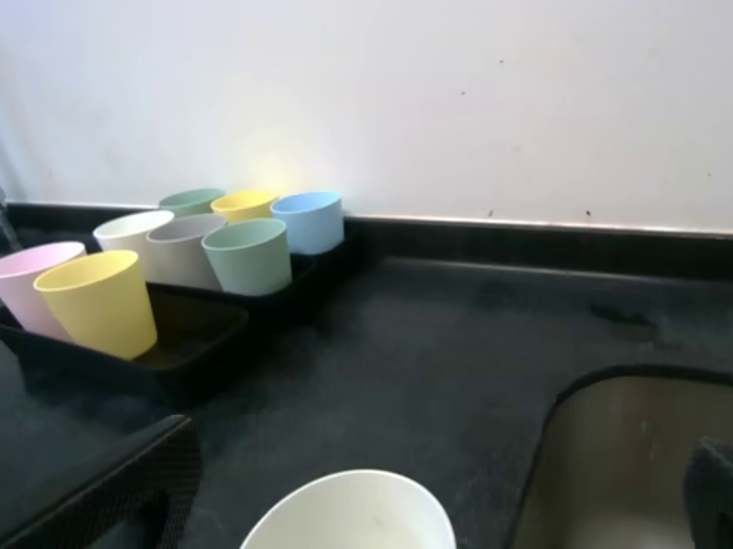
- Before approaching the white cup, how far must I move horizontally and vertically to be lined up?
- Left by 36 millimeters; down by 91 millimeters.
- i need the depth for the white cup
- 186 millimeters.
